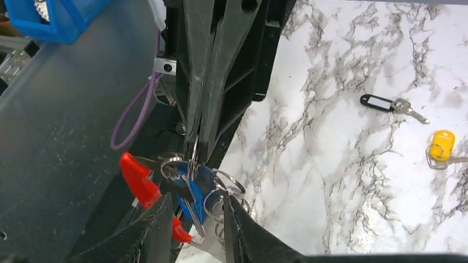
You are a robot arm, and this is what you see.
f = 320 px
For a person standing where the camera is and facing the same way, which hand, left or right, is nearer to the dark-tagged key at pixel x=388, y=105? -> Right
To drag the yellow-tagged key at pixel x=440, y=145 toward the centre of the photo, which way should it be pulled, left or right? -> Left
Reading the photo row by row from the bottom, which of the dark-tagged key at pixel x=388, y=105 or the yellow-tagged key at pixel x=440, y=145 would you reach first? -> The yellow-tagged key
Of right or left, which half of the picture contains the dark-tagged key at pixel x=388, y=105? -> Right
